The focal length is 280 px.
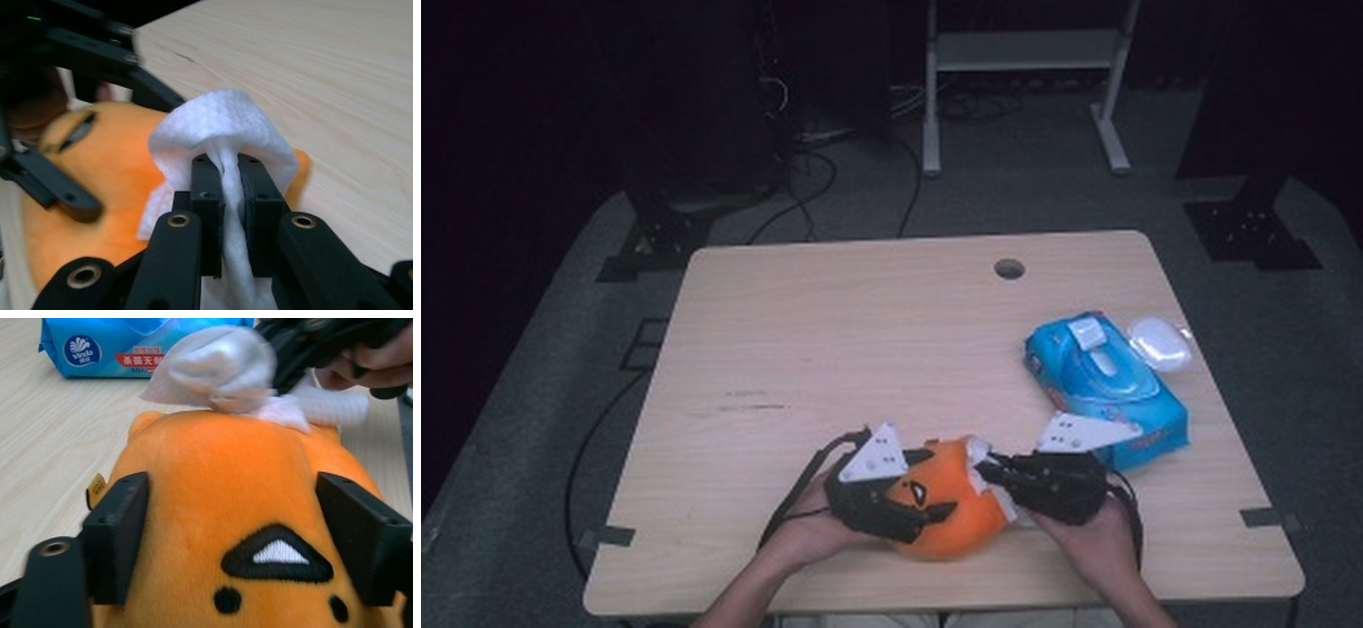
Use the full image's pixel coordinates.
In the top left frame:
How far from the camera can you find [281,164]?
10.9 cm

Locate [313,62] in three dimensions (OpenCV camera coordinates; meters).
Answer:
(0.120, -0.104, 0.320)

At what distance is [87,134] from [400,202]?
0.19 m

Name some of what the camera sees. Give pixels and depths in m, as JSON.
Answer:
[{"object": "crumpled white wipe", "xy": [226, 119], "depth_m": 0.095}]

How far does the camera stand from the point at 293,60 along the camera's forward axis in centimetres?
33.0

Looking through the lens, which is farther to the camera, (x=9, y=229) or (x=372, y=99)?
(x=372, y=99)

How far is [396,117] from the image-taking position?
0.24 meters

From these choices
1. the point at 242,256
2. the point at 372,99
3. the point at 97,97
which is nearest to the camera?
the point at 242,256

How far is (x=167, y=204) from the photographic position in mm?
104

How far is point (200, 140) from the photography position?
95 millimetres

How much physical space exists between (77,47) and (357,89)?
245mm

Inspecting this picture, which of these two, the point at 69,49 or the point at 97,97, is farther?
the point at 97,97

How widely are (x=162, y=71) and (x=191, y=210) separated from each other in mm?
323

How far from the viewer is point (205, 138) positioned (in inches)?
3.72

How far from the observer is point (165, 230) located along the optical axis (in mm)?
64

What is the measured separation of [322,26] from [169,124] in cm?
36.7

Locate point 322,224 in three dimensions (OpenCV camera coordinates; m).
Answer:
(0.027, 0.016, 0.067)

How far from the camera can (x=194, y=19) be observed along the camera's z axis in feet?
1.59
